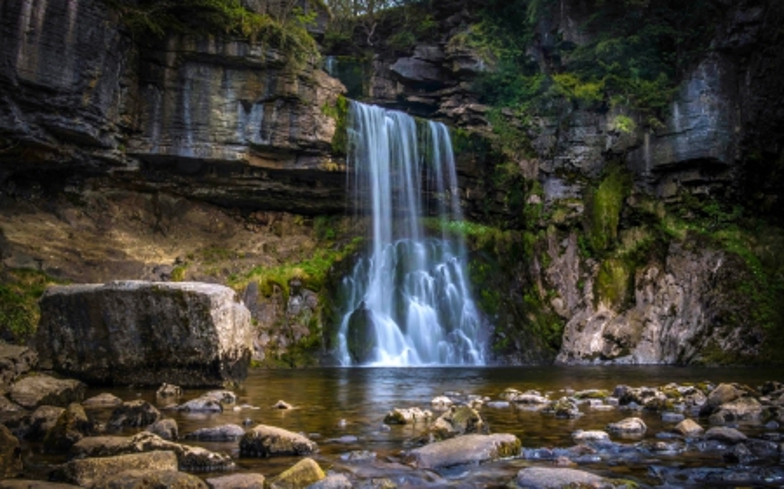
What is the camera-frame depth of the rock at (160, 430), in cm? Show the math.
Opposite edges: (145, 429), (178, 429)
True span parallel to the image plane ≈ 32.1 cm
Apparent span = 178 - 145 = 33 px
Focal length ≈ 640 px
Depth = focal length * true span / apparent span = 640 * 32.1 / 33 = 622.5 cm
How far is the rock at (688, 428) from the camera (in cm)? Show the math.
Opposite edges: (673, 428), (703, 428)
True span parallel to the image plane ≈ 30.5 cm
Apparent span = 703 - 673 = 30 px
Depth = focal length * true span / apparent span = 640 * 30.5 / 30 = 650.7 cm
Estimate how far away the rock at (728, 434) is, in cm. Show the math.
Opposite edges: (706, 431), (747, 439)
True span parallel to the image plane ≈ 39.8 cm
Apparent span = sqrt((747 - 706)^2 + (439 - 431)^2) = 42 px
Depth = focal length * true span / apparent span = 640 * 39.8 / 42 = 606.5 cm
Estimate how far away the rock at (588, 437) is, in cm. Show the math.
Opposite edges: (571, 435), (609, 436)
True span parallel to the image plane ≈ 37.1 cm
Apparent span = sqrt((609 - 571)^2 + (436 - 435)^2) = 38 px
Depth = focal length * true span / apparent span = 640 * 37.1 / 38 = 624.8 cm
